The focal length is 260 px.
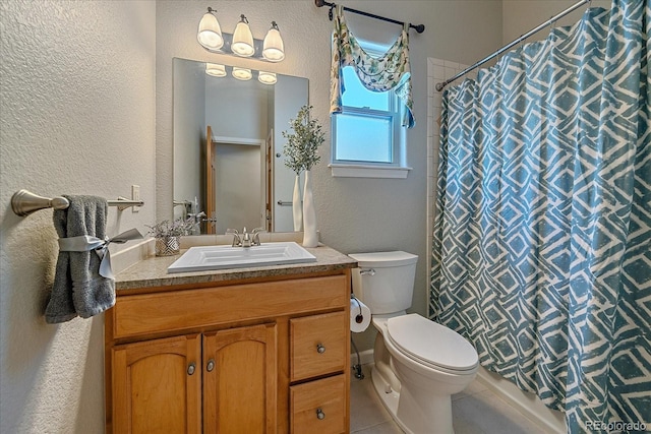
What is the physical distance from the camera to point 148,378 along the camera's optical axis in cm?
93

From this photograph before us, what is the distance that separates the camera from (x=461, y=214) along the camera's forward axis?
176 centimetres

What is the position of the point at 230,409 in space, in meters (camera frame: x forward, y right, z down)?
(1.02, -0.38, 0.76)

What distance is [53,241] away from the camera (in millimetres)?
648

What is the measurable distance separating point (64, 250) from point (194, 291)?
0.44 meters

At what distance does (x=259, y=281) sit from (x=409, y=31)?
2040mm

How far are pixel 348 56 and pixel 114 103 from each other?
130 centimetres

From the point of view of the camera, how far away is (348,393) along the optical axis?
1.20 metres

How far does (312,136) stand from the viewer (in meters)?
1.54

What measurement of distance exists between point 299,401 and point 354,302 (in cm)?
52

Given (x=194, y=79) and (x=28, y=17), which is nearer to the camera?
(x=28, y=17)

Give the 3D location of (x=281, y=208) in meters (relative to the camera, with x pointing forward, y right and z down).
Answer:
(1.65, -0.28, -0.05)

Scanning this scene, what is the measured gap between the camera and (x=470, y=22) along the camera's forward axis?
208 cm

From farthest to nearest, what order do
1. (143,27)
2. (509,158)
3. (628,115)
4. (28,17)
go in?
(509,158)
(143,27)
(628,115)
(28,17)

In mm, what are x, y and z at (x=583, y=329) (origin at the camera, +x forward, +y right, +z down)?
(1056, 1049, 459)

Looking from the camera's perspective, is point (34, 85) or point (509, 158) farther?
point (509, 158)

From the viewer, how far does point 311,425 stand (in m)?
1.14

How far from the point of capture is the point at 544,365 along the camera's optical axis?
4.15 feet

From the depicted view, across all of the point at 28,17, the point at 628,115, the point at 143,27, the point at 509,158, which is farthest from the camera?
the point at 509,158

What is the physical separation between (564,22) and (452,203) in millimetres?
1429

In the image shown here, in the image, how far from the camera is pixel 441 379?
1.13 metres

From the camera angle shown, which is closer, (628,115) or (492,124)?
(628,115)

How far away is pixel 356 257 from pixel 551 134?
3.90 ft
